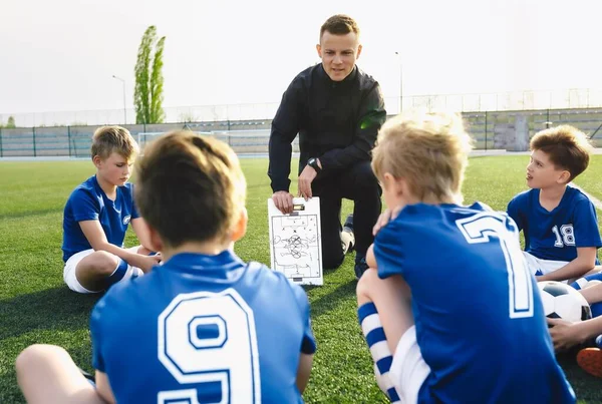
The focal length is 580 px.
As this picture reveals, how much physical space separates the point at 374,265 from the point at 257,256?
3.11 m

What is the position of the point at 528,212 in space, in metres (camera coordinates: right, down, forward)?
(1.45, 0.06, 3.68)

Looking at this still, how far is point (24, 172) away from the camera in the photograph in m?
19.7

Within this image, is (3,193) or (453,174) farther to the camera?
(3,193)

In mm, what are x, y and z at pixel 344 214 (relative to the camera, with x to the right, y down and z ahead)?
(569, 157, 7512)

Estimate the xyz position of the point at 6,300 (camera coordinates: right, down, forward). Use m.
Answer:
(-1.94, 0.65, 3.81)

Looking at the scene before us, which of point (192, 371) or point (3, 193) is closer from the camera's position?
point (192, 371)

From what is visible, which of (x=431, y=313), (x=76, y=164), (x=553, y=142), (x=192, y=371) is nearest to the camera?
(x=192, y=371)

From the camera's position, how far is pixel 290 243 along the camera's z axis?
4359 millimetres

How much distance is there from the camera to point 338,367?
2635mm

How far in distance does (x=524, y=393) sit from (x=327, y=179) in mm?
3261

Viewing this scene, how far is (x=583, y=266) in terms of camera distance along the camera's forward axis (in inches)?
130

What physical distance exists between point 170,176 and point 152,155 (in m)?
0.09

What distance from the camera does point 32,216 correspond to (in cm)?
818

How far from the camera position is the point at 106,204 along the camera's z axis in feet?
13.0

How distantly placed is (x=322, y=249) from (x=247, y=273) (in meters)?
3.30

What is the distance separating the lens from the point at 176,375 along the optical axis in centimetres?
133

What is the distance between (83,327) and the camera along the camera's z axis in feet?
10.7

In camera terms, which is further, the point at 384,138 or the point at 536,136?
the point at 536,136

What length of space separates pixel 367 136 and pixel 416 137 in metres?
2.65

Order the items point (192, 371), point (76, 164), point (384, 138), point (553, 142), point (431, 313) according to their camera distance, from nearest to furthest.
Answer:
point (192, 371)
point (431, 313)
point (384, 138)
point (553, 142)
point (76, 164)

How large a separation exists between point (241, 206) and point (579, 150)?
8.53 feet

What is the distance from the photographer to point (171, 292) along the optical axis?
55.1 inches
